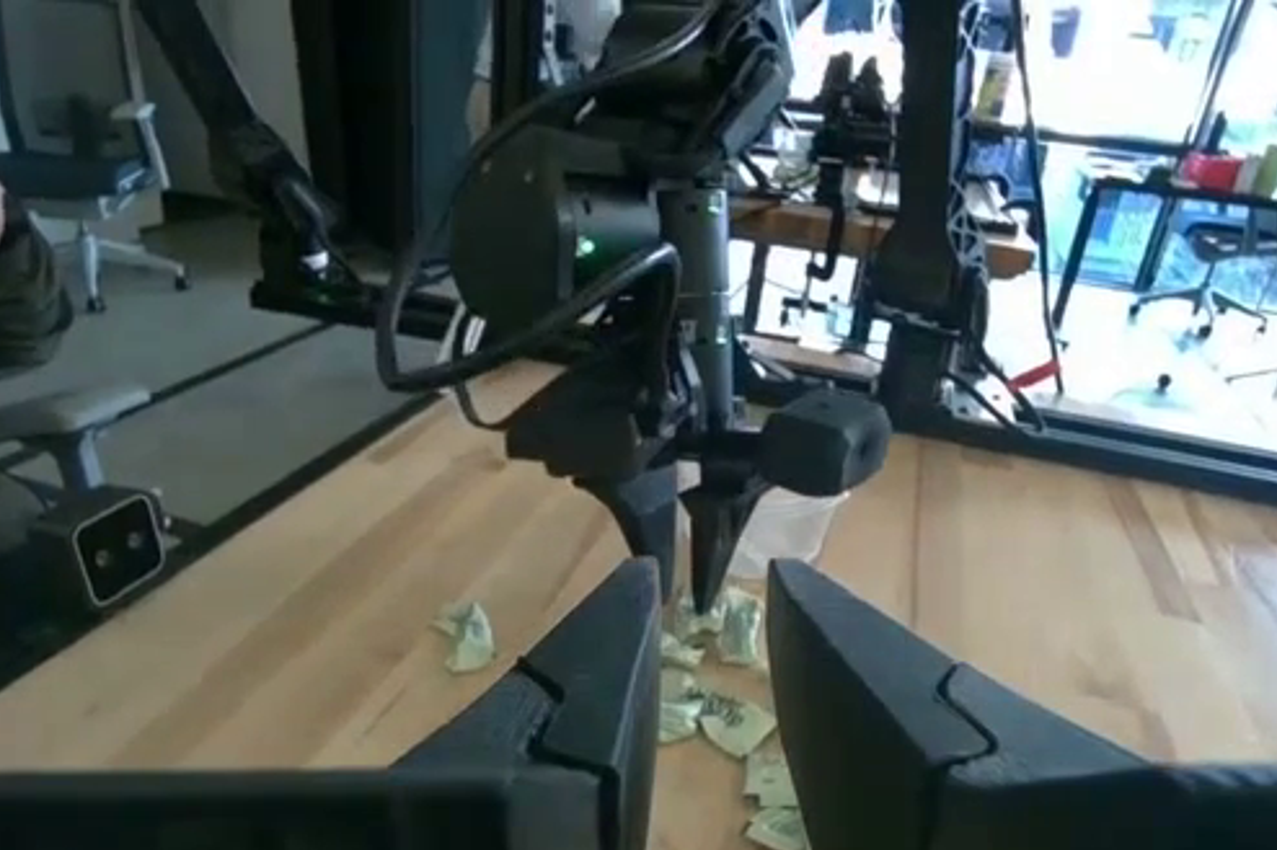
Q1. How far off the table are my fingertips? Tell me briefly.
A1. The fingertips are 0.208 m off the table.

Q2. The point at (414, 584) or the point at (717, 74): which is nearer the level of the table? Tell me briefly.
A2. The one that's lower is the point at (414, 584).

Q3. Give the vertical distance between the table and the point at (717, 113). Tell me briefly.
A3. Relative to the table, the height of the point at (717, 113) is 0.246 m.

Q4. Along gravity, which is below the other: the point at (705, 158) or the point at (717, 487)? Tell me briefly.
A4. The one that's lower is the point at (717, 487).

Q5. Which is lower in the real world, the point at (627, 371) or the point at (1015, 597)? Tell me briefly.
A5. The one that's lower is the point at (1015, 597).

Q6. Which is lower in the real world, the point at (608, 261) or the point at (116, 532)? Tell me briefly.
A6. Of the point at (608, 261) and the point at (116, 532), the point at (116, 532) is lower.

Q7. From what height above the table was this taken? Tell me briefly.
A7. The lens's height over the table is 0.273 m.

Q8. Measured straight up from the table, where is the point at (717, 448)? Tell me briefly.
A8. Relative to the table, the height of the point at (717, 448) is 0.108 m.

